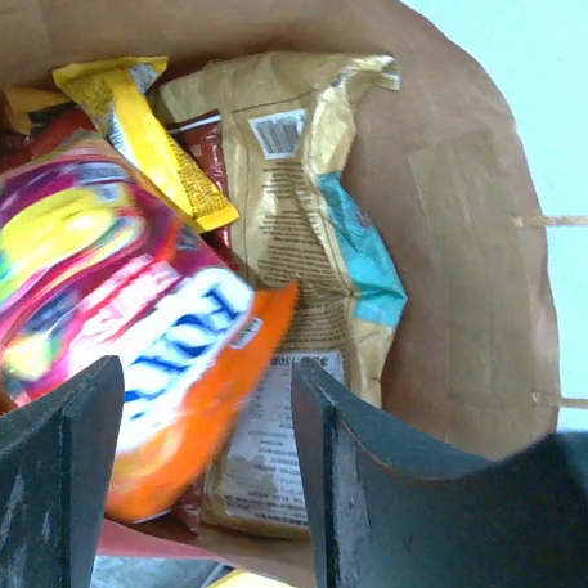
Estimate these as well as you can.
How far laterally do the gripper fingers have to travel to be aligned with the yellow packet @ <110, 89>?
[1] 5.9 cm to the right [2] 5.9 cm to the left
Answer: [2]
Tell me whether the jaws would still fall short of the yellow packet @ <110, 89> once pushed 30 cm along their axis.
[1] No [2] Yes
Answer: [1]
